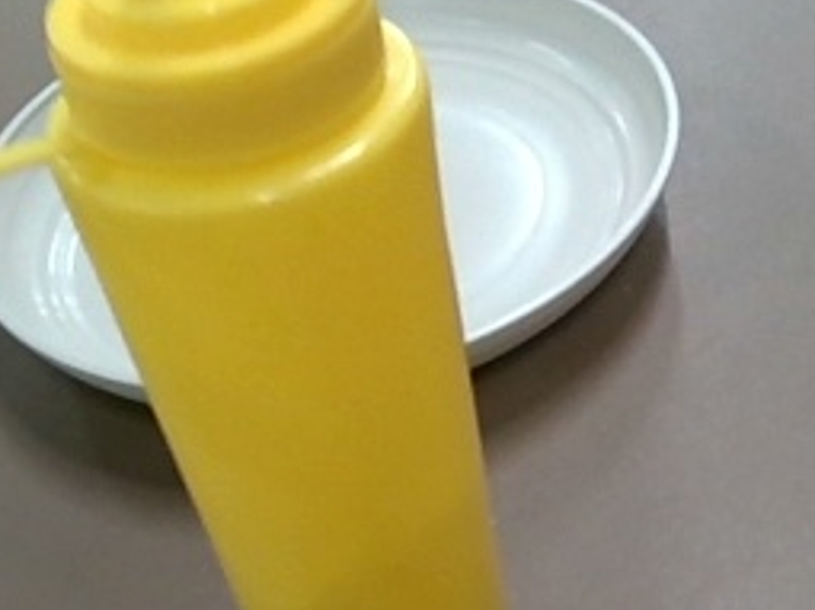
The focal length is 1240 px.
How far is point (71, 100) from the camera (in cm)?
13.7
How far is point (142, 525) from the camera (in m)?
0.287
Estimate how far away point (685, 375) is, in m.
0.300
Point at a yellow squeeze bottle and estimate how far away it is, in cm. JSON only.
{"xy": [241, 116], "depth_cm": 13.4}
